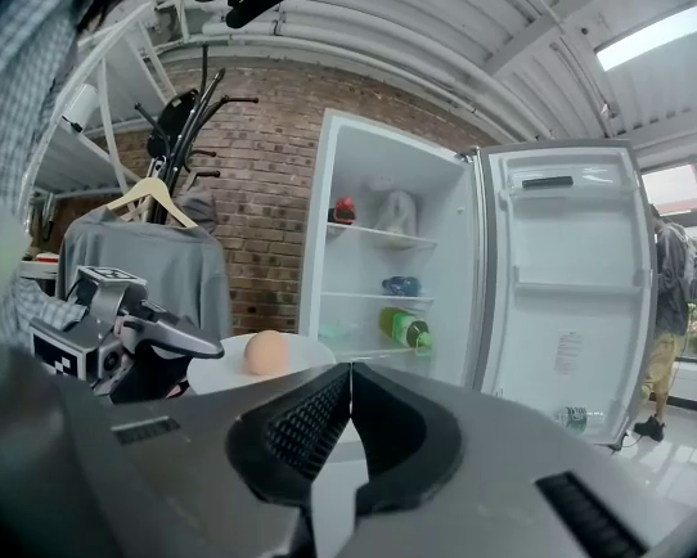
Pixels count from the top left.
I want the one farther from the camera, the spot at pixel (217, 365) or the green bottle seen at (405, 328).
Between the spot at pixel (217, 365) and the green bottle seen at (405, 328), the greater distance from the camera belongs to the green bottle seen at (405, 328).

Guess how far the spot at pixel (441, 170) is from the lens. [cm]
Looking through the camera, the spot at pixel (441, 170) is about 53.5 cm away.

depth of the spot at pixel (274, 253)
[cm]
Relative to the camera, the spot at pixel (274, 253) sits at a depth of 89.3 cm.

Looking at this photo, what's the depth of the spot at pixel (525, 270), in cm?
The distance between the lens and the spot at pixel (525, 270) is 36.4 cm.

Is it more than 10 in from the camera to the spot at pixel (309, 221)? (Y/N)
Y.

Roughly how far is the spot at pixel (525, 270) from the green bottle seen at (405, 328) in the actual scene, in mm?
The distance from the spot at pixel (525, 270) to the green bottle seen at (405, 328) is 382 mm.

